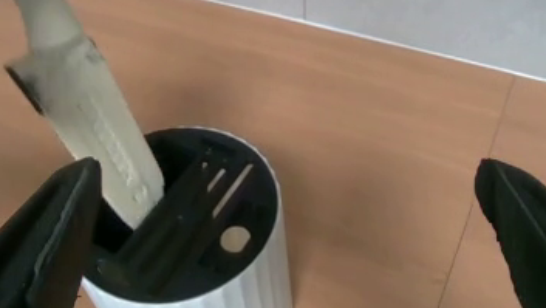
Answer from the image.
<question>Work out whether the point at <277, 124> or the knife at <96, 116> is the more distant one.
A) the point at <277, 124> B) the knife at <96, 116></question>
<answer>A</answer>
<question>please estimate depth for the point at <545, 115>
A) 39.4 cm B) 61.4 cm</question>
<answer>B</answer>
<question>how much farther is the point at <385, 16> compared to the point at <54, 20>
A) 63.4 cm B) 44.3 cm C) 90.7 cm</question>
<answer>B</answer>
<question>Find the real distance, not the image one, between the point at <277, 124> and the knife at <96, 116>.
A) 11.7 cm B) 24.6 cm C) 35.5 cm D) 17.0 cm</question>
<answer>C</answer>
